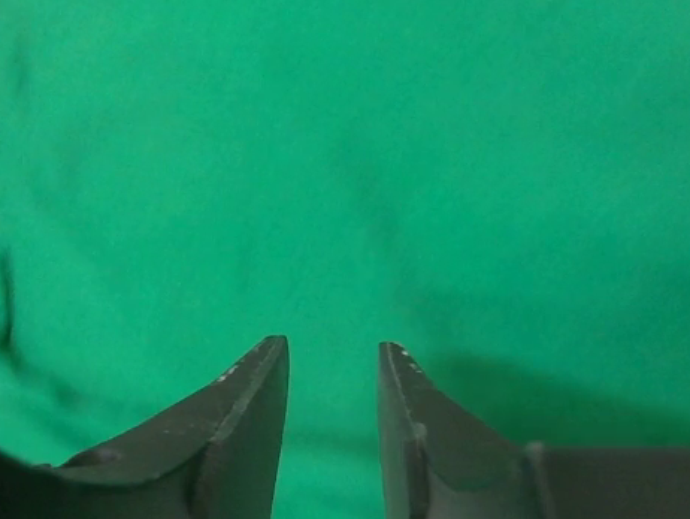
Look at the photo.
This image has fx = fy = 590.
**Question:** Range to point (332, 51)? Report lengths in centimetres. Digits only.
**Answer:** 20.2

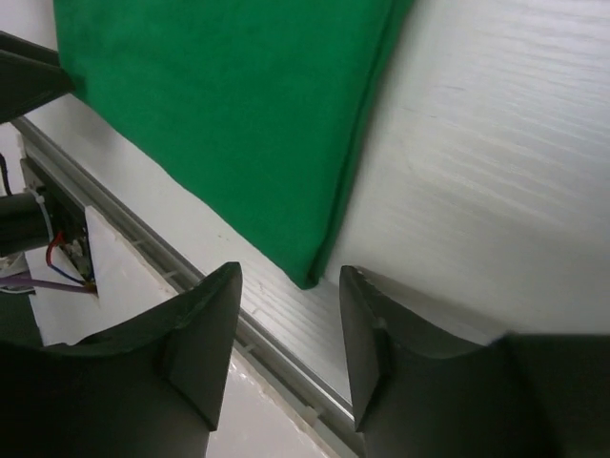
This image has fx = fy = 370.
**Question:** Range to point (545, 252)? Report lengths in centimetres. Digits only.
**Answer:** 10.1

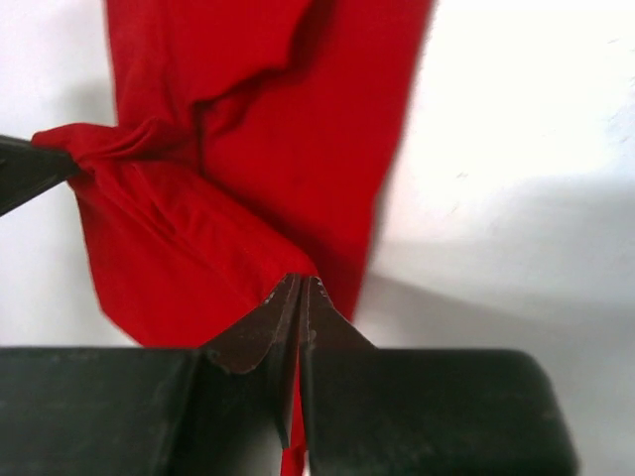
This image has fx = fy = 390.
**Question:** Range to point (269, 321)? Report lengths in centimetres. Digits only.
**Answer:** 9.8

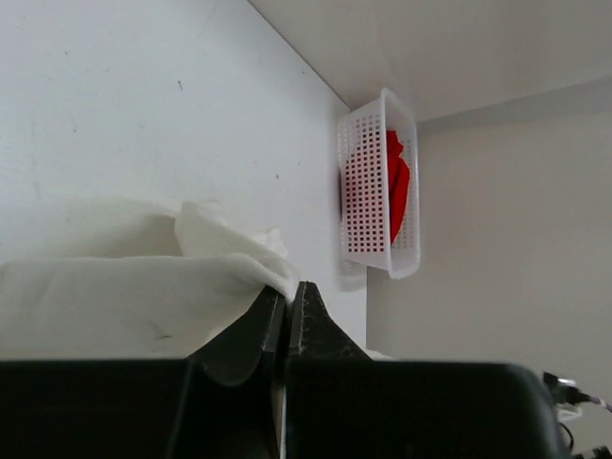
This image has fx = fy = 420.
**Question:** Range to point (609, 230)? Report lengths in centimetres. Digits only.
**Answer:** 79.4

